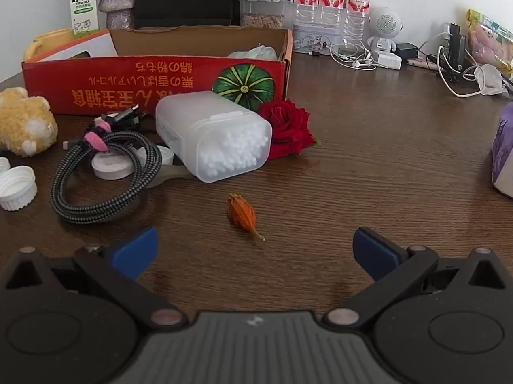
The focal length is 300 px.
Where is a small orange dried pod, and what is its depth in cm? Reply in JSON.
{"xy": [243, 215], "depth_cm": 18.1}
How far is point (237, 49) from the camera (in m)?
0.472
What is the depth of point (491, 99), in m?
0.506
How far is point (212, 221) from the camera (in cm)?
18.9
